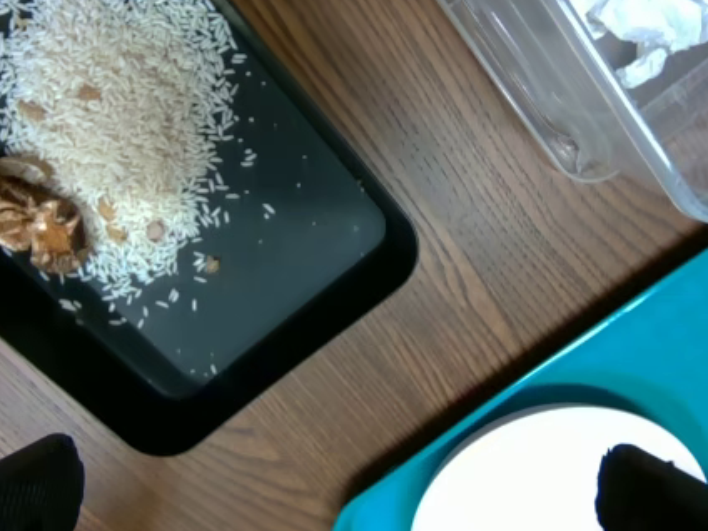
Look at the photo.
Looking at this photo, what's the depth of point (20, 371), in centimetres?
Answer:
30.7 centimetres from the camera.
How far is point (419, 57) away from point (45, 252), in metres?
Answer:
Roughly 0.209 metres in a straight line.
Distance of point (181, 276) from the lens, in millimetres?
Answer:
292 millimetres.
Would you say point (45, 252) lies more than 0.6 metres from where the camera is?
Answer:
no
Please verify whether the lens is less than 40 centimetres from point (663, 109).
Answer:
yes
